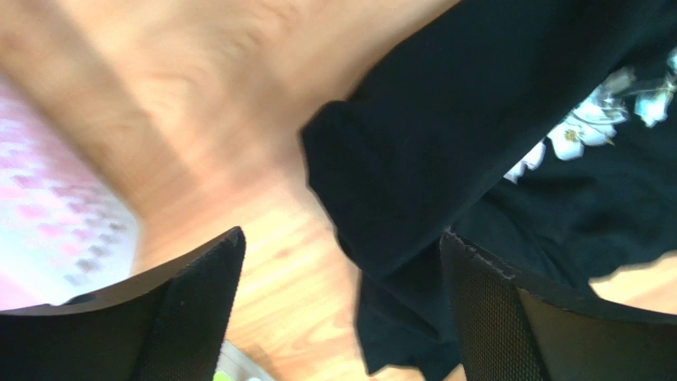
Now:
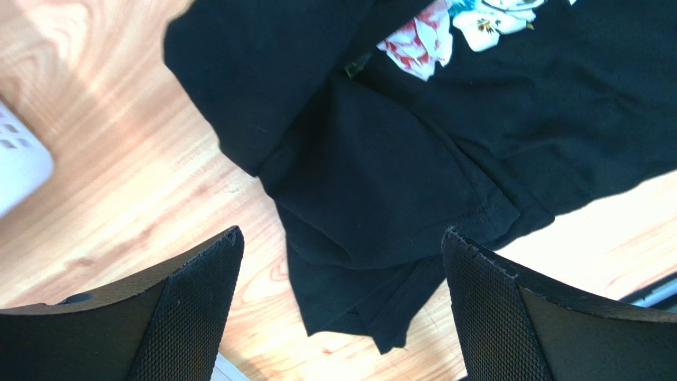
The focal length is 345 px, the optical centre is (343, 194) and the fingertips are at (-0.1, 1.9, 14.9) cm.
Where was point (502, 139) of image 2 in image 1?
[567, 230]
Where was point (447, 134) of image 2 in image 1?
[533, 234]
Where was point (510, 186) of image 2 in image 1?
[566, 266]
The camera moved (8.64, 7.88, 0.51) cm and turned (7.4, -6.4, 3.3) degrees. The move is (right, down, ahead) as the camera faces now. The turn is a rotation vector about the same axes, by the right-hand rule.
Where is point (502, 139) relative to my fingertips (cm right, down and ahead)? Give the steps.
Same point in image 1: (567, 230)
Lens distortion: small
With the camera's turn undone = (567, 230) rotated by (-7.4, 6.4, -3.3) degrees = (635, 265)
Parallax in x = 635 - 502 = 133 px
Pixels from centre = 635 - 343 = 292 px
Depth = (focal length × move right - pixels from centre × move ahead) / parallax = (345 × 8.64 - 292 × 0.51) / 133 = (2980.8 - 148.92) / 133 = 2831.88 / 133 = 21.3 cm
Right of the camera = (x - centre x) × depth / focal length = (502 - 343) × 21.3 / 345 = 9.8 cm
Down from the camera = (y - centre y) × depth / focal length = (139 - 194) × 21.3 / 345 = -3.4 cm
From the fingertips = (right, down, depth) - fingertips = (9.8, -3.4, 21.3) - (-0.1, 1.9, 14.9) = (9.9, -5.3, 6.4) cm
If I closed now, would that point be between the fingertips? no
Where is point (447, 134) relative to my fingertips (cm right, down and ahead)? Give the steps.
Same point in image 1: (533, 234)
Lens distortion: small
With the camera's turn undone = (533, 234) rotated by (-7.4, 6.4, -3.3) degrees = (596, 271)
Parallax in x = 596 - 447 = 149 px
Pixels from centre = 596 - 343 = 253 px
Depth = (focal length × move right - pixels from centre × move ahead) / parallax = (345 × 8.64 - 253 × 0.51) / 149 = (2980.8 - 129.03) / 149 = 2851.77 / 149 = 19.1 cm
Right of the camera = (x - centre x) × depth / focal length = (447 - 343) × 19.1 / 345 = 5.8 cm
Down from the camera = (y - centre y) × depth / focal length = (134 - 194) × 19.1 / 345 = -3.3 cm
From the fingertips = (right, down, depth) - fingertips = (5.8, -3.3, 19.1) - (-0.1, 1.9, 14.9) = (5.9, -5.2, 4.2) cm
If I closed now, would that point be between the fingertips? no
